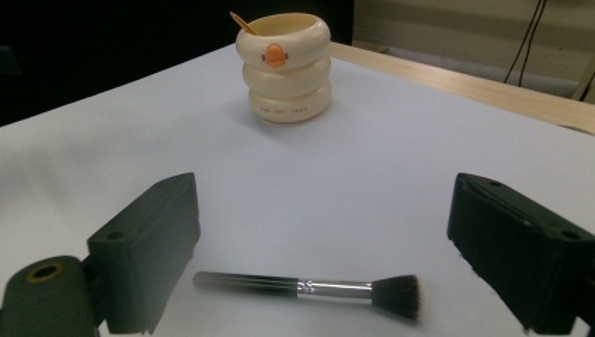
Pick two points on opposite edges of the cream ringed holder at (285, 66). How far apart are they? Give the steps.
Physical size ≈ 9.9 cm
Opposite edges: (242, 68), (330, 66)
Size in pixels = √((330 − 242)² + (68 − 66)²) = 88 px
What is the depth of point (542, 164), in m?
0.261
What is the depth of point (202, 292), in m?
0.209
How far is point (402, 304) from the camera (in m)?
0.177
